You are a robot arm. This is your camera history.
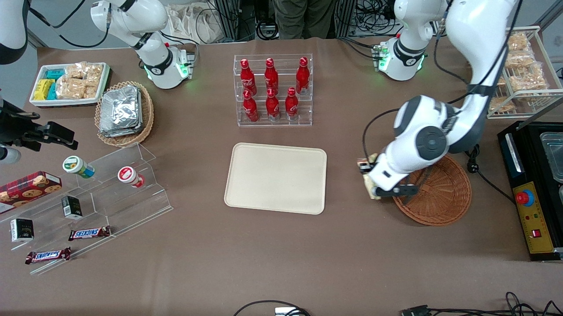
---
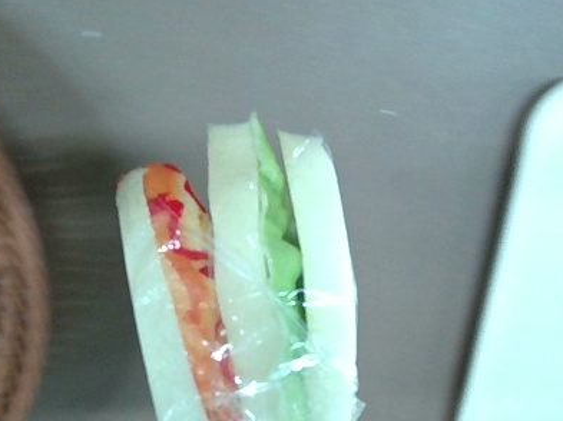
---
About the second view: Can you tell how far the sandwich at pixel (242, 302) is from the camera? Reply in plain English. 10.7 centimetres, roughly.
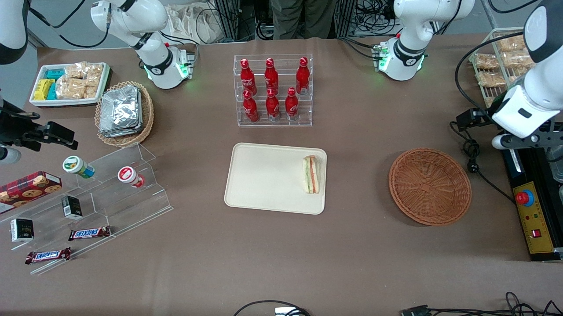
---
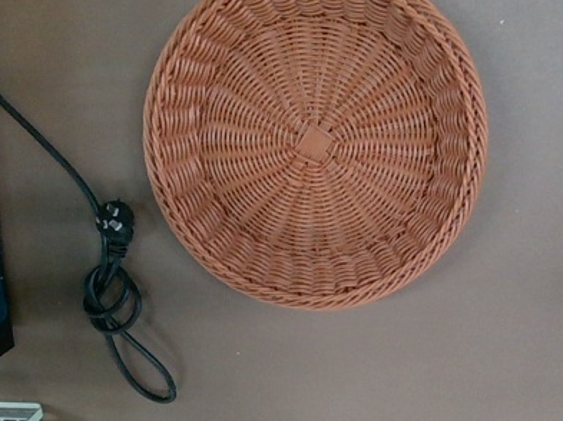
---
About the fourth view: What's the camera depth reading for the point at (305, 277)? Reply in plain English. Somewhere near 52.5 centimetres.
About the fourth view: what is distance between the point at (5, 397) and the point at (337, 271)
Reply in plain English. The distance is about 41.4 centimetres.
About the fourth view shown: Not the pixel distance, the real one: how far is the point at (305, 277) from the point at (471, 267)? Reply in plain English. The distance is about 16.4 centimetres.
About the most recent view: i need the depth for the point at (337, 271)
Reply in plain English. Roughly 52.4 centimetres from the viewpoint.
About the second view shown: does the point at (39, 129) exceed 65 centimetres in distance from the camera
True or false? false
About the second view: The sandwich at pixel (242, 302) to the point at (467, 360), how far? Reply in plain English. approx 25.7 centimetres
